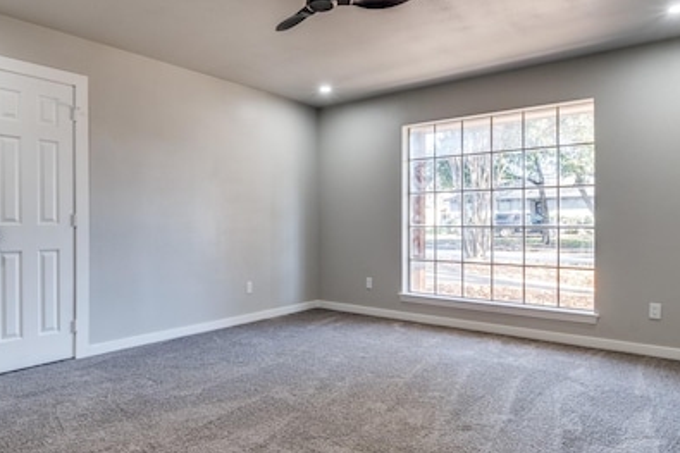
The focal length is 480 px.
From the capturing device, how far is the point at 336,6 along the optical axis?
294 cm

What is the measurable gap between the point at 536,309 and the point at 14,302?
437 cm

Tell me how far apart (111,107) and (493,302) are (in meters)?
3.99

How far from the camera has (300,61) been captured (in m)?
4.36

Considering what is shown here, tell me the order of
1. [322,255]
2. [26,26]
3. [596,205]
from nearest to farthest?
[26,26] < [596,205] < [322,255]

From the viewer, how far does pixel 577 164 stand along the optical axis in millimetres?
4426

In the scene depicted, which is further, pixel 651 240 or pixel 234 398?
pixel 651 240

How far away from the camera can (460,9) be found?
3365 mm

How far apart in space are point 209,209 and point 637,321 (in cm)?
401

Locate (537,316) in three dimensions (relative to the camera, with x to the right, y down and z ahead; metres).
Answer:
(1.83, 0.83, 4.52)

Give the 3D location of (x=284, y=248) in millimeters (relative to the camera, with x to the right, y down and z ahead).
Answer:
(-669, 265, 5689)

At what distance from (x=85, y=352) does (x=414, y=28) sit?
3673 millimetres

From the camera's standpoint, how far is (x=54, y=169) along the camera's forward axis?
3682 mm

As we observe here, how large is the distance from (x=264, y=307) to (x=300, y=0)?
3.36 m

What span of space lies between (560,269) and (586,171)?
3.02 feet

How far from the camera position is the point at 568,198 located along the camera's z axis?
446 cm

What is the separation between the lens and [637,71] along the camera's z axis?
13.3 ft

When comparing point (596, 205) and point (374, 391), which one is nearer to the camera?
point (374, 391)

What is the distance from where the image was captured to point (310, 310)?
5889 mm

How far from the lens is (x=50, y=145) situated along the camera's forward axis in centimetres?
367

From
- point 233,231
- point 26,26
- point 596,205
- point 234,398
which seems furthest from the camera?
point 233,231

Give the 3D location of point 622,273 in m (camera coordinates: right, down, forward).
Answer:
(2.38, 0.39, 4.14)

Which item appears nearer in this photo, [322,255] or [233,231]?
[233,231]
